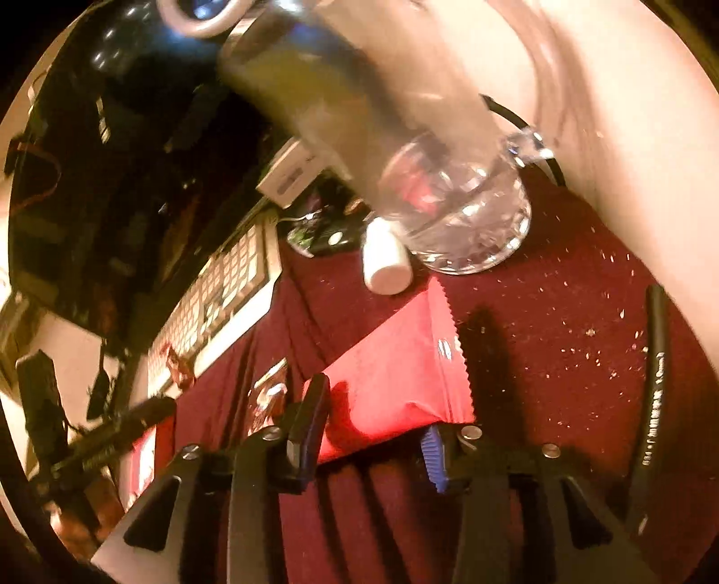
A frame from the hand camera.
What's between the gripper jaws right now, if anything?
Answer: a red packet
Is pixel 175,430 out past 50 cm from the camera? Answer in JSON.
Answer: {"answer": false}
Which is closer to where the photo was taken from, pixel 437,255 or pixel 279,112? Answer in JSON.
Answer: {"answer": "pixel 279,112"}
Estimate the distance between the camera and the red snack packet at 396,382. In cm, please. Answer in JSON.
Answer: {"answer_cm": 9.9}
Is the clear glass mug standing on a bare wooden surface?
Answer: No, it's on a dark red cloth.
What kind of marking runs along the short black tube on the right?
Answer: small white printed lettering
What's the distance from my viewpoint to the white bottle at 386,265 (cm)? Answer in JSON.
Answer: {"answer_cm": 14.7}
